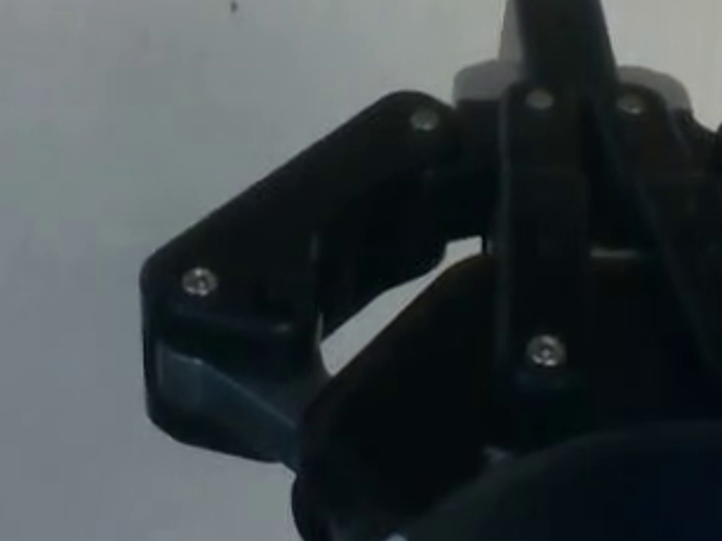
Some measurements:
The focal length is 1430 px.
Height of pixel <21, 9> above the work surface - 0.0 centimetres
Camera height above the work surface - 40.1 centimetres
